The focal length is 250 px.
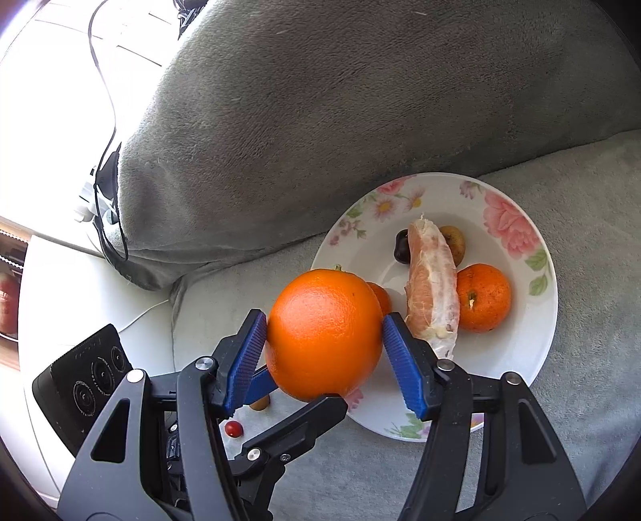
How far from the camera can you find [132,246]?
0.630 ft

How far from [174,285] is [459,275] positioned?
1.669ft

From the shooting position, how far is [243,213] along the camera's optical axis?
180mm

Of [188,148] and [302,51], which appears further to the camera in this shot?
[188,148]

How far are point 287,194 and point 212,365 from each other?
12.7 cm

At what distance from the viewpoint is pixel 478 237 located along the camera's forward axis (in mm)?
137

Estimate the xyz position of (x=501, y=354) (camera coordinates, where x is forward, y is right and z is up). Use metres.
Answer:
(0.108, 0.105, -0.060)

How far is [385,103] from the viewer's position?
0.10 meters

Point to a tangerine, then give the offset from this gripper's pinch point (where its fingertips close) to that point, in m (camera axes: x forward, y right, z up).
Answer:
(483, 299), offset (-0.021, 0.084, 0.012)

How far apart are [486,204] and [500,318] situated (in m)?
0.07

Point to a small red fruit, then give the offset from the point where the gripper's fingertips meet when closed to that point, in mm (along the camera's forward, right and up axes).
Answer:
[233,429], offset (114, -115, -190)

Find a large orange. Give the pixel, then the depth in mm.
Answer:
(325, 337), 107 mm

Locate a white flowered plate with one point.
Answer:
(533, 345)

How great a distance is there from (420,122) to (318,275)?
0.10m

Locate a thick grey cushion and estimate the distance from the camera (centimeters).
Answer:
(341, 100), 10.3 centimeters

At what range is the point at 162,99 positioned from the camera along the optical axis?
0.09 metres

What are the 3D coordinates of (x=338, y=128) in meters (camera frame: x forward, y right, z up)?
(0.120, 0.009, 0.067)

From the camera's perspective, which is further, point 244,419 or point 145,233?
point 244,419

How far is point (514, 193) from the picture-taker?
13.6 cm

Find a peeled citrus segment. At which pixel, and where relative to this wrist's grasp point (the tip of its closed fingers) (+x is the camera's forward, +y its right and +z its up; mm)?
[433,289], offset (-17, 53, 19)

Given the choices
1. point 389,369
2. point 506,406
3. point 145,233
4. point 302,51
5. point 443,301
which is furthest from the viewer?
point 145,233

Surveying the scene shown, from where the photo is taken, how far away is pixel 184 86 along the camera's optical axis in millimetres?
85

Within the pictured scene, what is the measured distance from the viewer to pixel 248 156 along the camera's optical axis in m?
0.13
